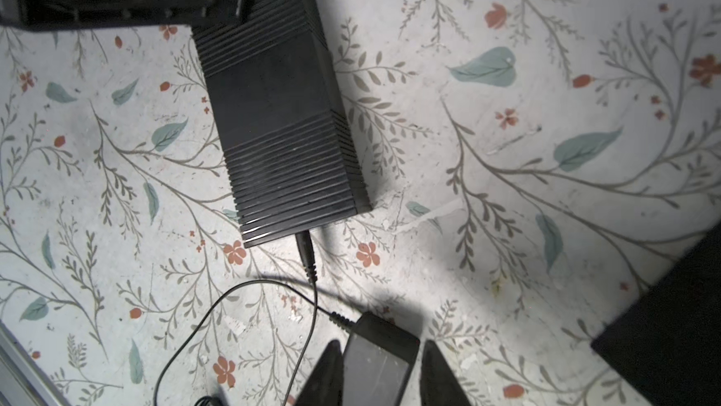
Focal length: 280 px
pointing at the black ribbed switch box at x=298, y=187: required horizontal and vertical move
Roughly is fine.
4 centimetres to the left / 3 centimetres up
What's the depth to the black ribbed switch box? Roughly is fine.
14 centimetres
